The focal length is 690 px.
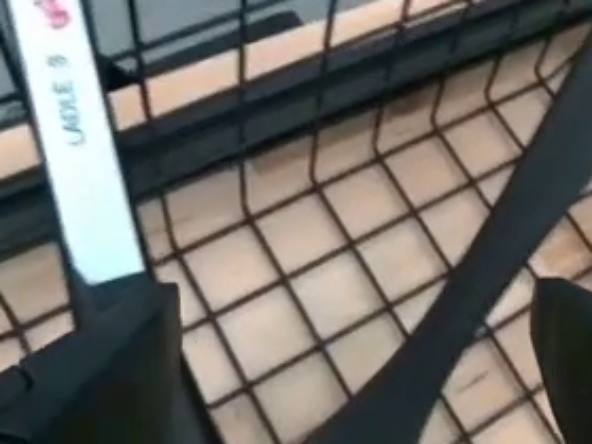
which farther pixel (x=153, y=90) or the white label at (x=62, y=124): pixel (x=153, y=90)
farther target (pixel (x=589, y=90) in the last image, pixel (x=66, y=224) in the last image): pixel (x=589, y=90) in the last image
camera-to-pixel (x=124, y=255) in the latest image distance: 12.9 cm
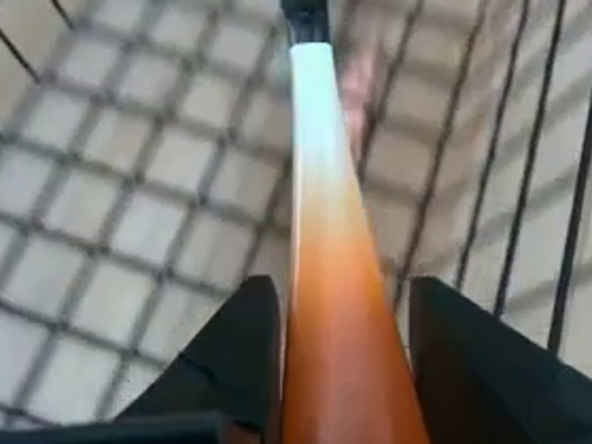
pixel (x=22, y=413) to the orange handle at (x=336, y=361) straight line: 16.9 cm
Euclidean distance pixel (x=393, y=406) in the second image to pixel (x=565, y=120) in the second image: 22.7 cm
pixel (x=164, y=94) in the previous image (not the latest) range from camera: 24.4 cm
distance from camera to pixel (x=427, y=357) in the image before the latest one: 20.1 cm
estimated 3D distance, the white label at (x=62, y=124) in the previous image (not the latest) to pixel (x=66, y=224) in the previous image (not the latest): 1.9 cm
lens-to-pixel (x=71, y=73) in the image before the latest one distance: 13.0 cm
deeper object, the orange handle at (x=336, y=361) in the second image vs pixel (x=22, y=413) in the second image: pixel (x=22, y=413) in the second image
